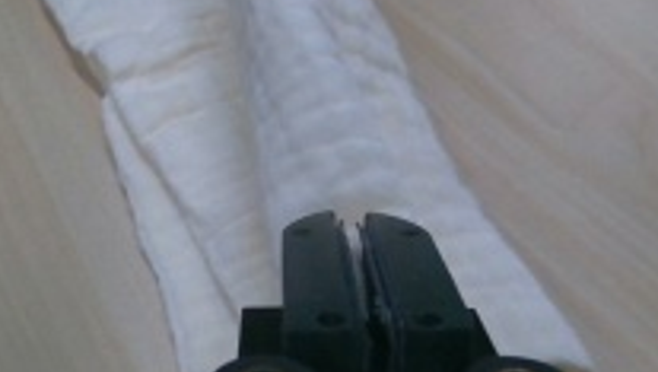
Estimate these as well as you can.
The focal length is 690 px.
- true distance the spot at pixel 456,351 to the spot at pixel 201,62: 14.8cm
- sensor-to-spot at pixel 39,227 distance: 17.7cm
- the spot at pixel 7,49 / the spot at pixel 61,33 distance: 1.8cm
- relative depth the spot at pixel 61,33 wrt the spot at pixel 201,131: 3.7cm
